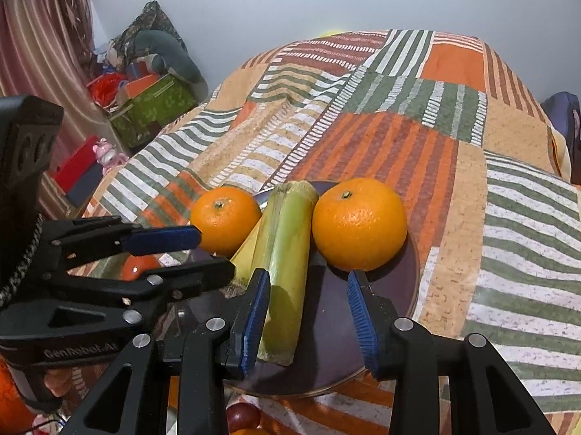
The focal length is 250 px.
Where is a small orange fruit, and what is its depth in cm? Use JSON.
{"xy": [360, 217], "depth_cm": 14.9}
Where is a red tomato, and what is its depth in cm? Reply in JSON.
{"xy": [136, 265], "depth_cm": 19.5}
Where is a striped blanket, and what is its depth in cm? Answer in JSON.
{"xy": [426, 112], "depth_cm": 28.2}
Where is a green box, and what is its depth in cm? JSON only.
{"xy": [167, 98], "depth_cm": 123.9}
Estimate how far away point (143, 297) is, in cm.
8.6
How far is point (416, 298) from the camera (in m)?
0.14
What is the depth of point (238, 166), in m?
0.30
